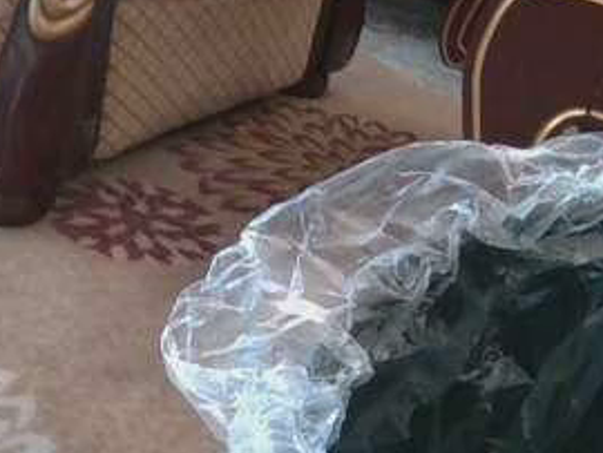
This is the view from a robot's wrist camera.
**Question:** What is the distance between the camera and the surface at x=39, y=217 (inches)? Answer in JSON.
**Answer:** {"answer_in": 40.8}

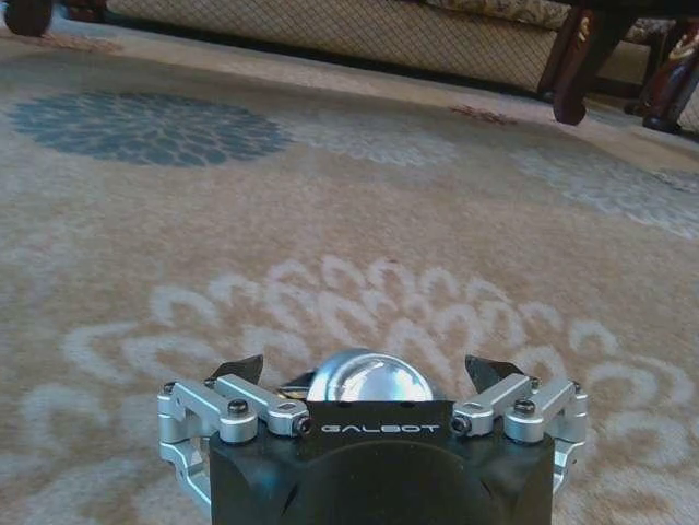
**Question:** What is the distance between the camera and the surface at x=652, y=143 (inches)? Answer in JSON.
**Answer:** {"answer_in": 49.4}

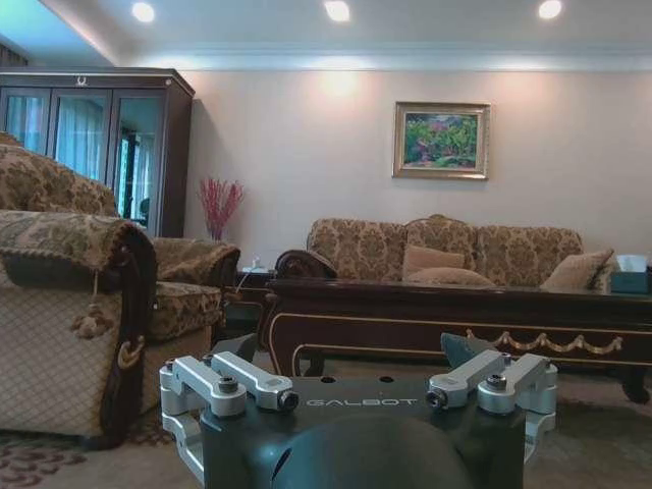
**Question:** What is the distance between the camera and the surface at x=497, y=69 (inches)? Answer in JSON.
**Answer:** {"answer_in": 134.1}

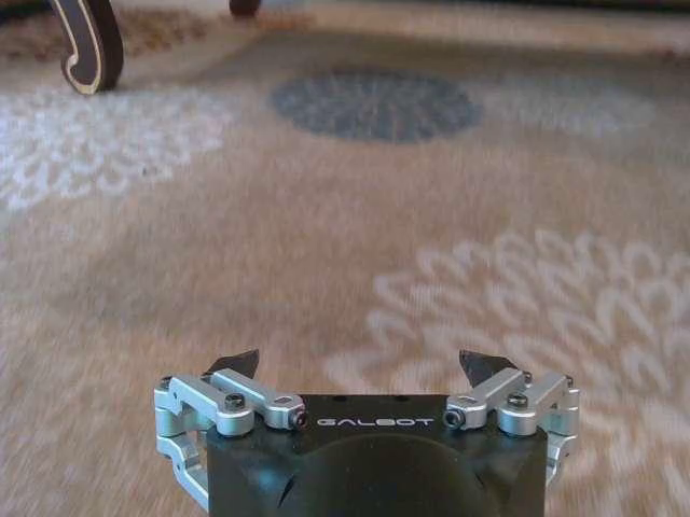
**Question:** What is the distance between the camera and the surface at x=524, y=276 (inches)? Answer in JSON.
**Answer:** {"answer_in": 15.5}

